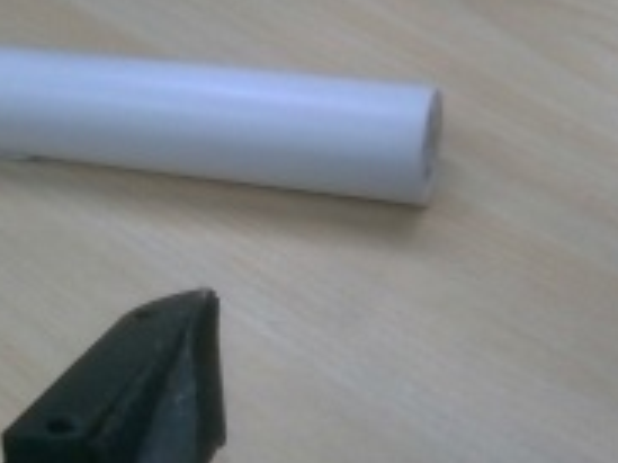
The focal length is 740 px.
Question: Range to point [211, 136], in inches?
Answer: Somewhere near 6.6 in.

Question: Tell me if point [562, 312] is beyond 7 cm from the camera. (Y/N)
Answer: Y

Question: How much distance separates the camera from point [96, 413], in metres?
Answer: Depth: 0.070 m.

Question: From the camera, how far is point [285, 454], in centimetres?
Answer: It's roughly 14.1 cm from the lens.

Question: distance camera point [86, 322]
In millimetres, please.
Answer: Its depth is about 166 mm.

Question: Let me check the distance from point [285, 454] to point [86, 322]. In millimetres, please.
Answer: Estimated: 55 mm.

